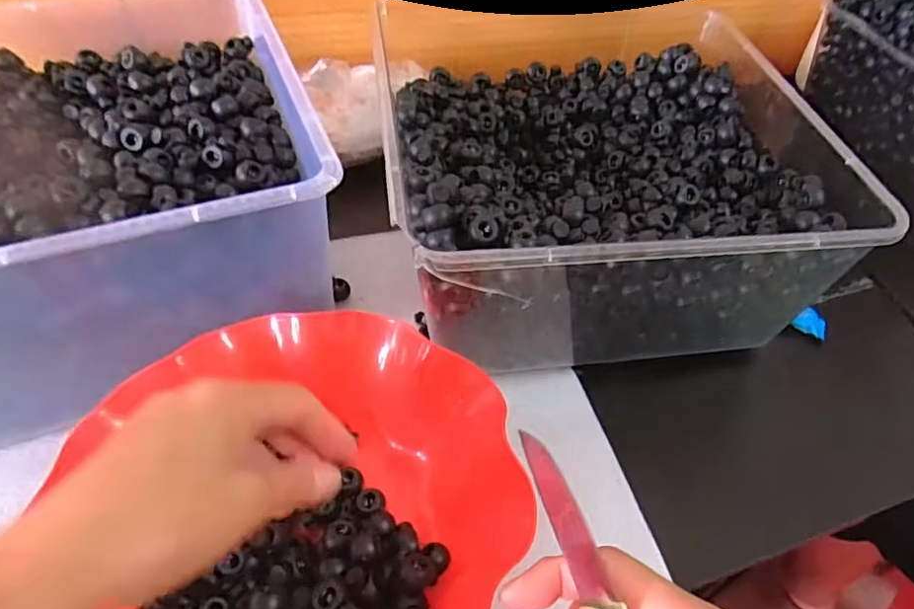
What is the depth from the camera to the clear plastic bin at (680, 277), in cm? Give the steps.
Opposite edges: (391, 210), (908, 213)
True size across the line of sight ~ 38.8 cm
Size in the image = sqrt((908 - 391)**2 + (213 - 210)**2) = 517 px
Focal length ~ 590 px
Distance from the camera = focal length * true size / size in the image = 590 * 38.8 / 517 = 44.3 cm
